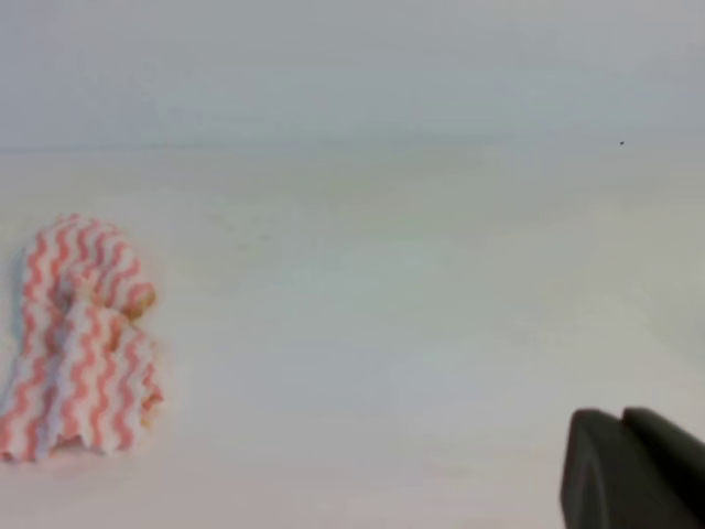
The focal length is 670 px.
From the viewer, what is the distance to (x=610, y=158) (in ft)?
1.966

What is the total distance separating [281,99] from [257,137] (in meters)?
0.040

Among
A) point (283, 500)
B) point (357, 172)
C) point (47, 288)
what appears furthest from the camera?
point (357, 172)

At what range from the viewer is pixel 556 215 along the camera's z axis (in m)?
0.526

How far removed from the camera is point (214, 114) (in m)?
0.611

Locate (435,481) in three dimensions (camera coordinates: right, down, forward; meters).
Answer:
(0.046, 0.095, 0.326)

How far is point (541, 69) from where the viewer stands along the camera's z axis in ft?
1.935

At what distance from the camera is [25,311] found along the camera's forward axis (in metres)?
0.414

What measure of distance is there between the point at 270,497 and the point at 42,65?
452mm

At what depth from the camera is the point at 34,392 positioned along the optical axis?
14.15 inches

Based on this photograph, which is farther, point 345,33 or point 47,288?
point 345,33

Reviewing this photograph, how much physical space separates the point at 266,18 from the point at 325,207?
177mm

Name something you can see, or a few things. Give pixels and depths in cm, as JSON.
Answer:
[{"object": "rag", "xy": [79, 342], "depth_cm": 37.9}]

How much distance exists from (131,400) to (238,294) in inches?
4.00

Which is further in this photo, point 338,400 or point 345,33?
point 345,33

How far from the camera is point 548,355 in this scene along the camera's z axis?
400 millimetres

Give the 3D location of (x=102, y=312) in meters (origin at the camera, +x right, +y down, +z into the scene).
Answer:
(-0.143, 0.017, 0.406)

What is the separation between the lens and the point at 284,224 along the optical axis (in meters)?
0.498
